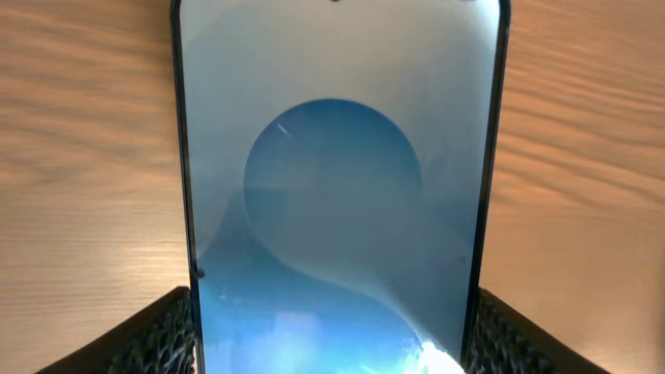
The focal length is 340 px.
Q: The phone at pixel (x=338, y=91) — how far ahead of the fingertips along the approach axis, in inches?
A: 0.4 inches
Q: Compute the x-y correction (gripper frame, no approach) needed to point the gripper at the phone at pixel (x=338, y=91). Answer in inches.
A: 0.1 inches to the right and 2.3 inches up
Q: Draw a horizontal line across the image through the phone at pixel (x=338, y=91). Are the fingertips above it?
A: no
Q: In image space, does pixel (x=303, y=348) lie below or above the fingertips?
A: below
